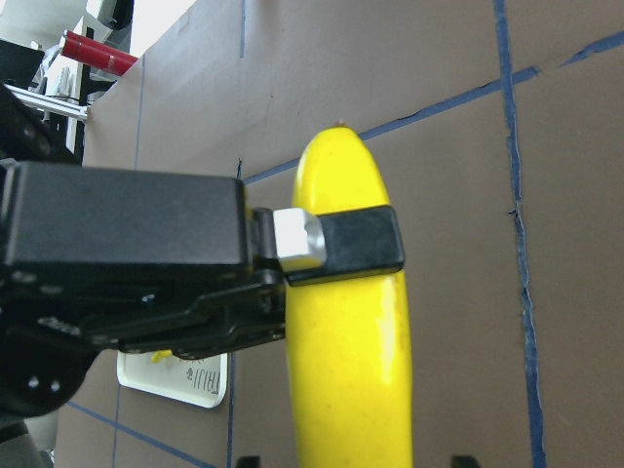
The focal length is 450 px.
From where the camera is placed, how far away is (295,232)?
0.134 m

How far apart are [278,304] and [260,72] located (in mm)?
562

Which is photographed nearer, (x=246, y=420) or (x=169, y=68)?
(x=246, y=420)

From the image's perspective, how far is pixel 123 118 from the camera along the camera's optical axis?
107.9 cm

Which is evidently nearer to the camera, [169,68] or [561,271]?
[561,271]

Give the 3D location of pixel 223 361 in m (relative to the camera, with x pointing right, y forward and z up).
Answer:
(-0.123, 0.621, -0.177)

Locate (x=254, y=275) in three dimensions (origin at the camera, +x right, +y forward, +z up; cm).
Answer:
(-1.7, 13.3, -1.3)

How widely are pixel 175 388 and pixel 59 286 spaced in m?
0.666

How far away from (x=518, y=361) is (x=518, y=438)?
0.183ft

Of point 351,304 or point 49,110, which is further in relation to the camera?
point 49,110

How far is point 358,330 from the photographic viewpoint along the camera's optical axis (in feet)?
0.445

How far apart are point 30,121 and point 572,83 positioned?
35.2 cm

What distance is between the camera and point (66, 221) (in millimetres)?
109

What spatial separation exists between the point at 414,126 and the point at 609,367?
259mm

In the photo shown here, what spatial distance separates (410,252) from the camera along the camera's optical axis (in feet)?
1.394

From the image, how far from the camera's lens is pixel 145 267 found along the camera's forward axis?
113 millimetres

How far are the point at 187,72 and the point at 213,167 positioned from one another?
236mm

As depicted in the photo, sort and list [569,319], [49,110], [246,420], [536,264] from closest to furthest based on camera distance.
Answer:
[569,319] → [536,264] → [246,420] → [49,110]

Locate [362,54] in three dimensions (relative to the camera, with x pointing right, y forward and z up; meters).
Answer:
(0.055, 0.508, 0.201)

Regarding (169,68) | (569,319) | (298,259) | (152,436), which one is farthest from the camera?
(169,68)

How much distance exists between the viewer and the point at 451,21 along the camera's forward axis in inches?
16.73

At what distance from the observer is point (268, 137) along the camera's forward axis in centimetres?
62.2

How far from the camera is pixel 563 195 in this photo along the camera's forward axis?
1.091 feet
